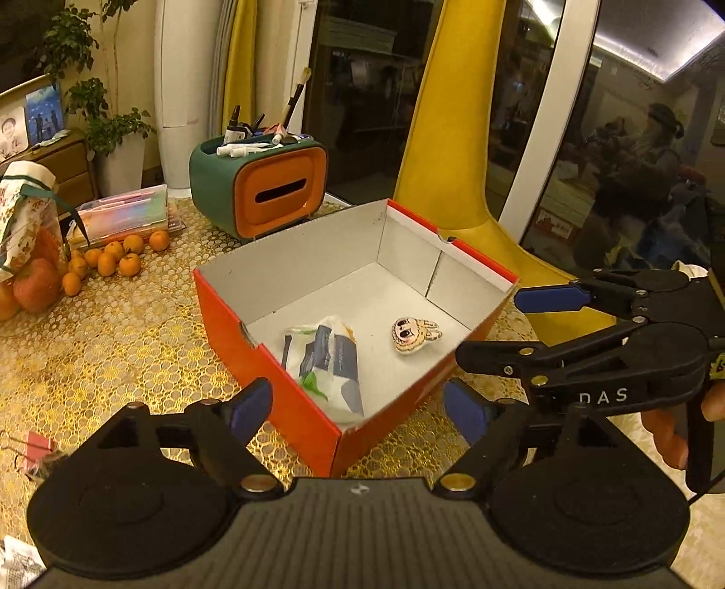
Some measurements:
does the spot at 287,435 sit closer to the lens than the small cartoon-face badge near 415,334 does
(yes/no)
Yes
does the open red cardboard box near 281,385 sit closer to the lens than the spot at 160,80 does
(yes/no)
Yes
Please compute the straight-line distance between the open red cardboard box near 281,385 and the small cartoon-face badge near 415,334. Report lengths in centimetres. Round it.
About 19cm
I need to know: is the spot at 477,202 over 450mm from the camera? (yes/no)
Yes
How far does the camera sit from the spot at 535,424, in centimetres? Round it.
About 8cm
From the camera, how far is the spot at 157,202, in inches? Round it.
About 19in
